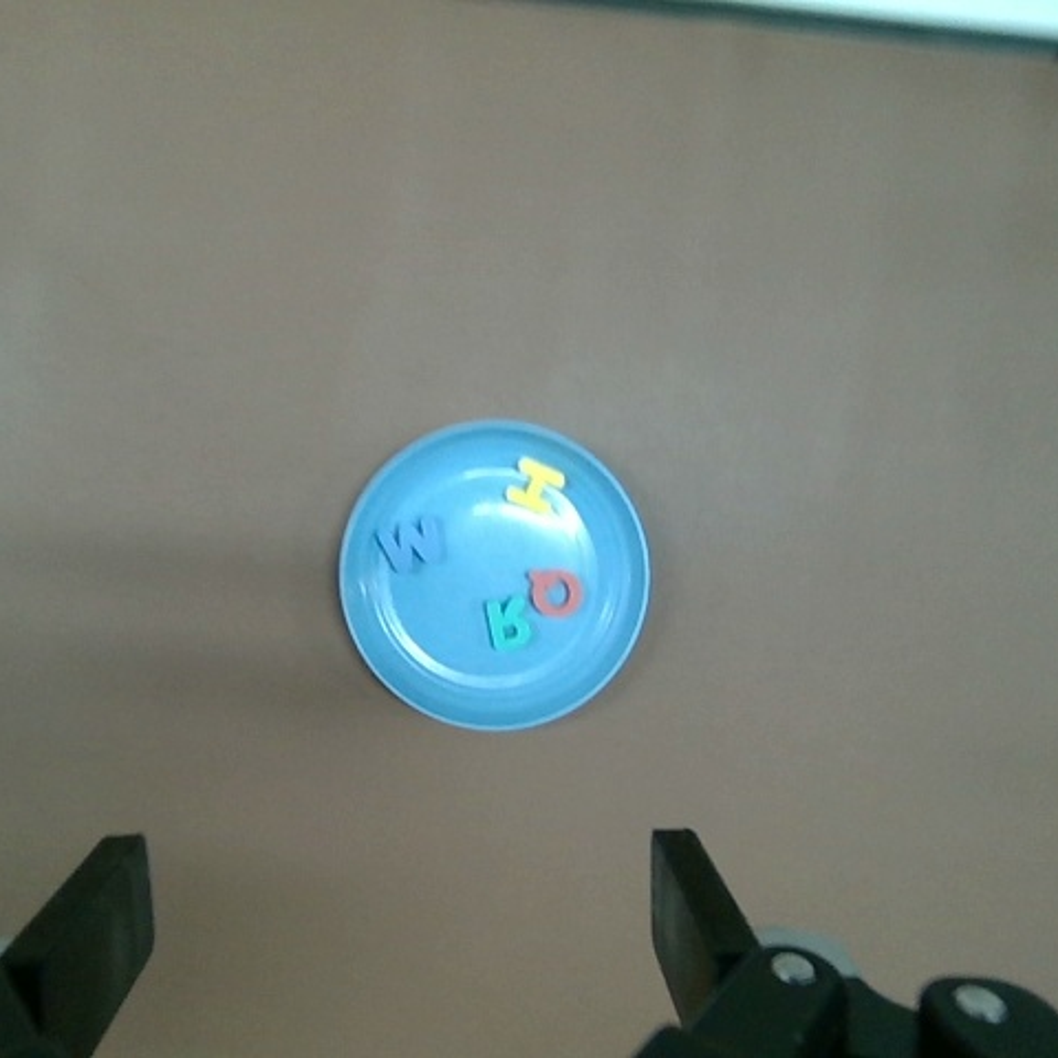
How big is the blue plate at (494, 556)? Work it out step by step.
Actual span ~ 19.7 cm
Edges: (340, 575), (649, 575)
Span in pixels = 649 - 340 = 309 px
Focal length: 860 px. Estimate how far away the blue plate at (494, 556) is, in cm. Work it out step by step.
Depth = focal length * actual span / span in pixels = 860 * 19.7 / 309 = 54.8 cm
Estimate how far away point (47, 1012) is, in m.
0.112
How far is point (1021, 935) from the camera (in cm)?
57.3
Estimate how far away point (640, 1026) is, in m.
0.580
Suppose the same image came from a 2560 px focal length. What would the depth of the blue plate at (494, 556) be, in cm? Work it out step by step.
Depth = focal length * actual span / span in pixels = 2560 * 19.7 / 309 = 163.2 cm
